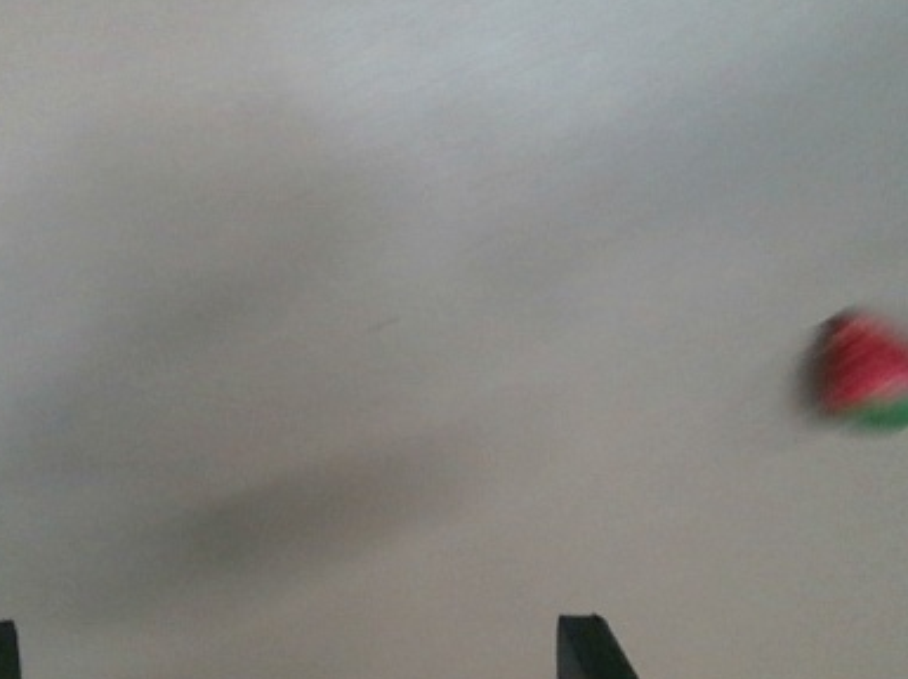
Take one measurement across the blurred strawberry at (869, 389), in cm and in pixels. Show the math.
Real span ≈ 3.5 cm
Edge pixels: (856, 424), (895, 326)
Span in the image = √((895 − 856)² + (424 − 326)²) = 105 px
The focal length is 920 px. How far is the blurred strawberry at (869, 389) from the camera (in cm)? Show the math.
Depth = focal length × real span / span in the image = 920 × 3.5 / 105 = 30.7 cm
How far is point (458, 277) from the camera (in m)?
0.295
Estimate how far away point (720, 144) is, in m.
0.285
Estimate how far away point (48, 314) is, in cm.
29.9
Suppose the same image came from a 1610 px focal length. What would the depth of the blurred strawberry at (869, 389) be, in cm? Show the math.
Depth = focal length × real span / span in the image = 1610 × 3.5 / 105 = 53.7 cm
